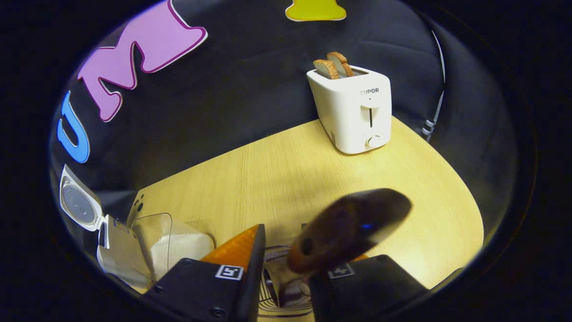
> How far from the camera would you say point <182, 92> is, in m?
0.262 m
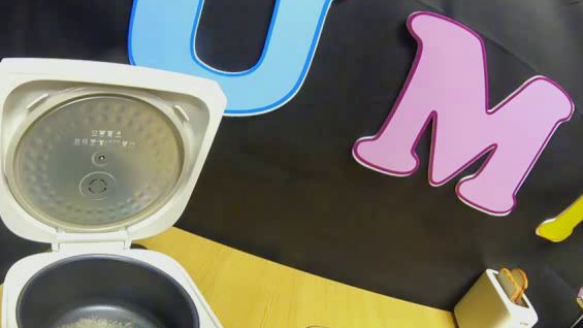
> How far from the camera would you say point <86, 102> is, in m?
0.257 m
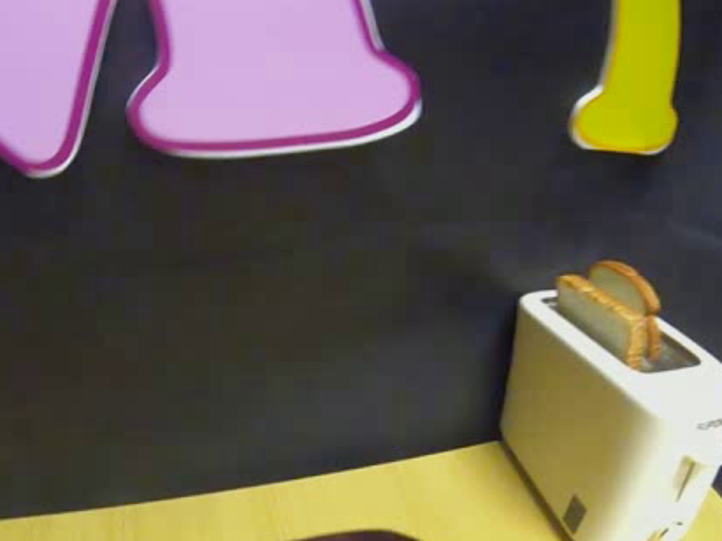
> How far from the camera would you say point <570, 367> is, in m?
0.437 m
